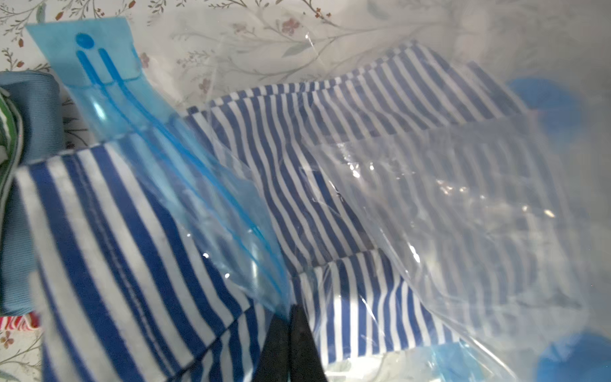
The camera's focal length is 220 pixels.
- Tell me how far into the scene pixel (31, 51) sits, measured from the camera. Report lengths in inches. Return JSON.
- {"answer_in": 9.1}
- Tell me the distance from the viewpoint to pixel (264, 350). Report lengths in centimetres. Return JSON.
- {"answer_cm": 7.0}
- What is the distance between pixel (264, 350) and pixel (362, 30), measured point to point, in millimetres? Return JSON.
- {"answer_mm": 230}
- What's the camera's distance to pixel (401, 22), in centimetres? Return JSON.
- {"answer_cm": 19.9}
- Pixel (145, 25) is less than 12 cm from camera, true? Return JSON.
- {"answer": false}
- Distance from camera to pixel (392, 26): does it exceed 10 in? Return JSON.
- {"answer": false}
